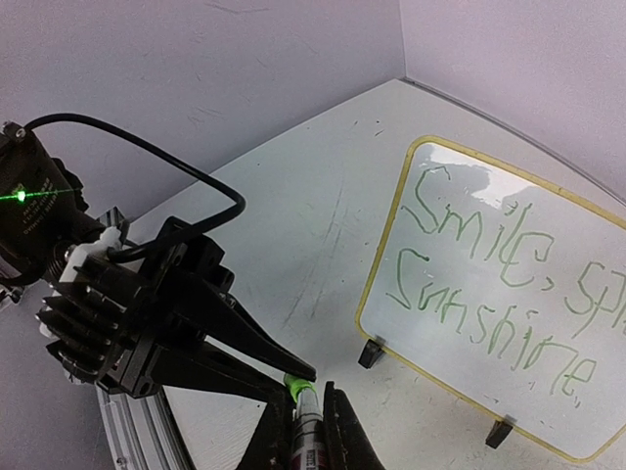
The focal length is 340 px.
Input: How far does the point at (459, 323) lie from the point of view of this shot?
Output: 270 millimetres
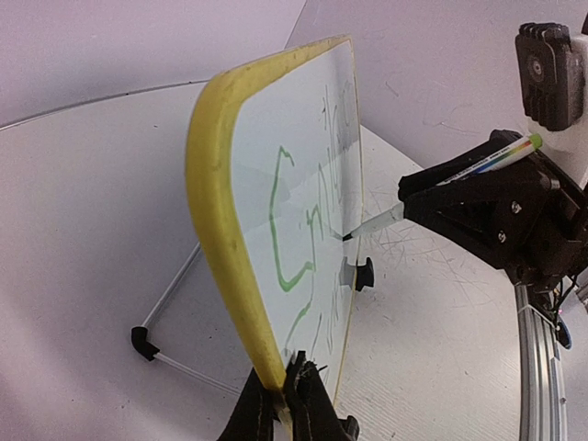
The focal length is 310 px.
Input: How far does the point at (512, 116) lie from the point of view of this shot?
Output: 555 millimetres
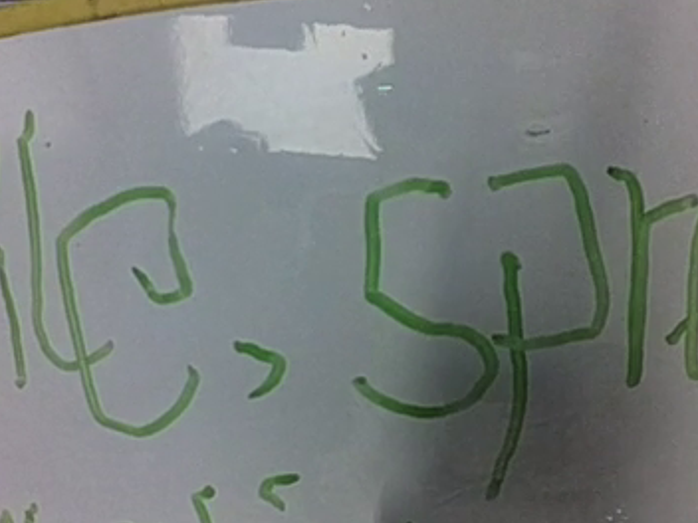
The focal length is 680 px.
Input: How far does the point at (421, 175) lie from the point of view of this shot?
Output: 110 millimetres
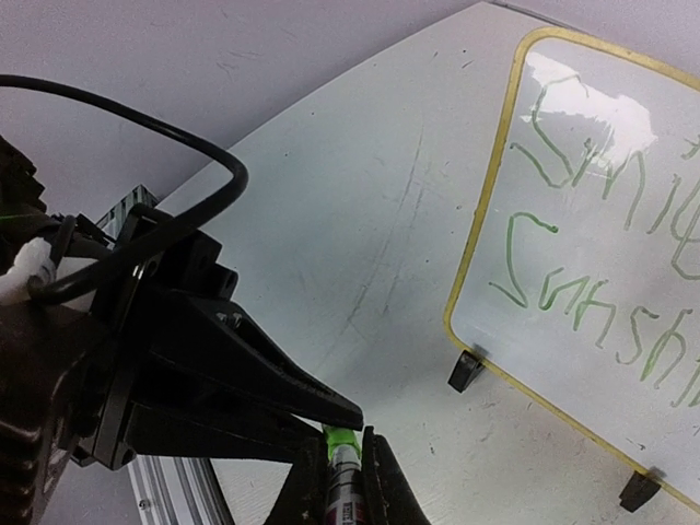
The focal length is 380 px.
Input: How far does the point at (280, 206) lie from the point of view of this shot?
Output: 439 millimetres
